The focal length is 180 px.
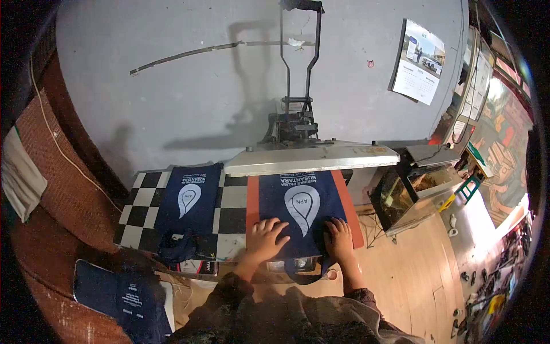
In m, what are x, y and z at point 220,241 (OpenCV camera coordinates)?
(-0.212, 0.294, 0.664)

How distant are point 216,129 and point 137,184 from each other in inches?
24.48

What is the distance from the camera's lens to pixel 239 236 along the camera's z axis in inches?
26.87

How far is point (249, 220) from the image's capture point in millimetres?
572

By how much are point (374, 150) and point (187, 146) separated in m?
0.89

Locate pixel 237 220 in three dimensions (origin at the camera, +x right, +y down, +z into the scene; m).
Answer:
(-0.146, 0.212, 0.725)

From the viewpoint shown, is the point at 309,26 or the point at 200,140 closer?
the point at 309,26

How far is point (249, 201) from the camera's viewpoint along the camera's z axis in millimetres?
613

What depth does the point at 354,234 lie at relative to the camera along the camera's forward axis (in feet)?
1.70

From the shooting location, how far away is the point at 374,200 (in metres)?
1.10

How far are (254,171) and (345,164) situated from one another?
17.6 centimetres

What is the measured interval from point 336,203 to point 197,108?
738 mm

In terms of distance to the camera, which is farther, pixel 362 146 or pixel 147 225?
pixel 147 225

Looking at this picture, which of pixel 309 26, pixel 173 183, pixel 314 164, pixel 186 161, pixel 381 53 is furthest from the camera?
pixel 186 161

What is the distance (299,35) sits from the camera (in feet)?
1.79

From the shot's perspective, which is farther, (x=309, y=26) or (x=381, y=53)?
(x=381, y=53)

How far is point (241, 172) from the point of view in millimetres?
324

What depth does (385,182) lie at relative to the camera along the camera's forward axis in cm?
98.0

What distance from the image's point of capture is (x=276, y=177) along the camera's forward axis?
2.274 feet

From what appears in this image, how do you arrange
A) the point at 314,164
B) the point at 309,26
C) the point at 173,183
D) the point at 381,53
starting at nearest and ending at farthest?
the point at 314,164 → the point at 309,26 → the point at 381,53 → the point at 173,183

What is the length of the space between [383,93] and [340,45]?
1.152 ft

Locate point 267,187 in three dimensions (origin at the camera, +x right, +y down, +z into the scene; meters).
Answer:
(-0.018, 0.066, 0.676)

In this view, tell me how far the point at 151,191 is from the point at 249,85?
77.2 cm
